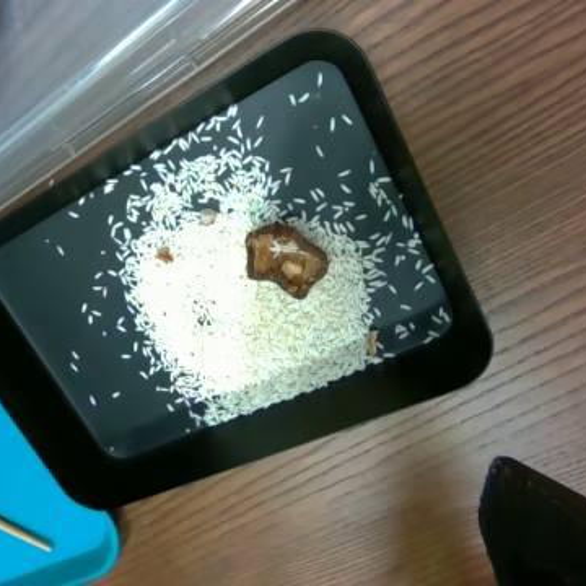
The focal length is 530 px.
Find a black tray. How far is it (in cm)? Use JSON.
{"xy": [109, 477], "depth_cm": 35.8}
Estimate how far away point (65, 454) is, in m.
0.347
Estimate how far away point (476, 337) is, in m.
0.272
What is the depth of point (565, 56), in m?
0.242
